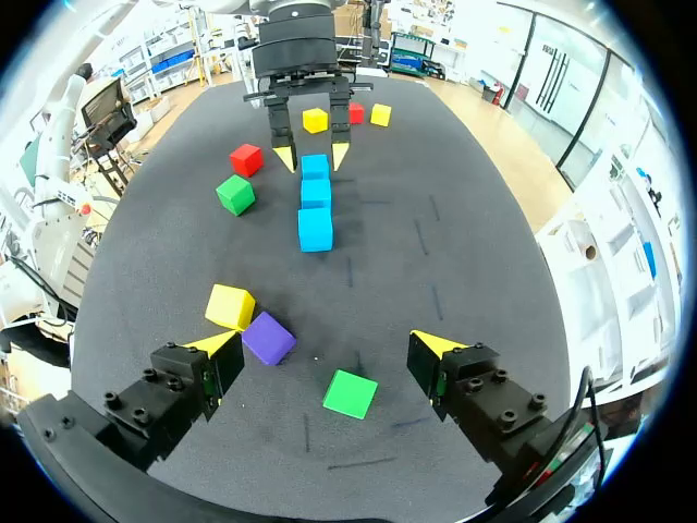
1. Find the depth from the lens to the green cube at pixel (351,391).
13.8 cm
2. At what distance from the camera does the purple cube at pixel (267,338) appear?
15.4 cm
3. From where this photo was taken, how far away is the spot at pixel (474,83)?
290.5 cm
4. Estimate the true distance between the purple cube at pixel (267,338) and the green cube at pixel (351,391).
7.0 cm
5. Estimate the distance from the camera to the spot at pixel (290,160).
24.5 cm
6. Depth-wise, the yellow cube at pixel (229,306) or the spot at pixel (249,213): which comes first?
the yellow cube at pixel (229,306)
